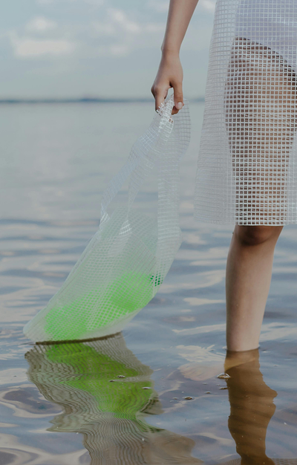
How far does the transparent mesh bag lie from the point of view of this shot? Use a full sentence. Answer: From the viewpoint of this photo, the transparent mesh bag is 2.04 meters away.
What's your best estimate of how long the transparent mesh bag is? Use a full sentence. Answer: At full length, the transparent mesh bag measures close to 0.64 meters.
